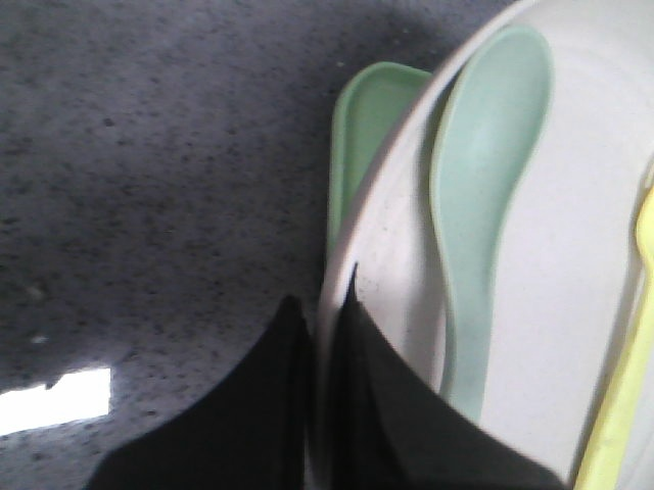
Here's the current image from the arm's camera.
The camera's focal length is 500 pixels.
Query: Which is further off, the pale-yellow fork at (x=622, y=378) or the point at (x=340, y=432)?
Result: The pale-yellow fork at (x=622, y=378)
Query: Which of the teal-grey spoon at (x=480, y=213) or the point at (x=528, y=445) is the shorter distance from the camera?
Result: The teal-grey spoon at (x=480, y=213)
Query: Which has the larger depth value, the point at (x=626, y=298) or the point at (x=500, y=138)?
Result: The point at (x=626, y=298)
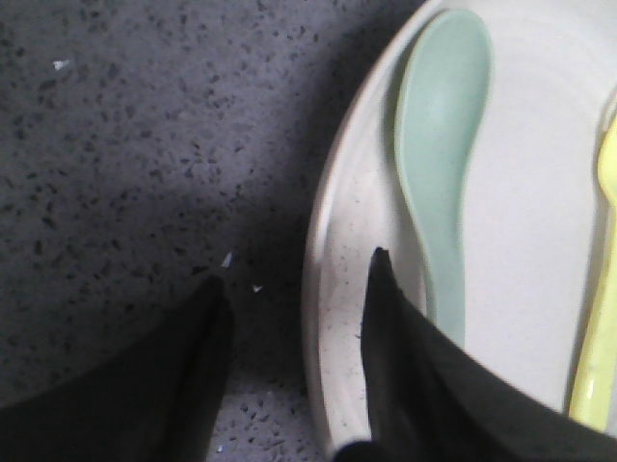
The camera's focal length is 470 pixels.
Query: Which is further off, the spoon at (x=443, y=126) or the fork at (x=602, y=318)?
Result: The fork
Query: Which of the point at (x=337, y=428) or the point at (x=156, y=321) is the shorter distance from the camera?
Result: The point at (x=156, y=321)
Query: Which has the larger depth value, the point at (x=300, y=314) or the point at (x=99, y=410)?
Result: The point at (x=300, y=314)
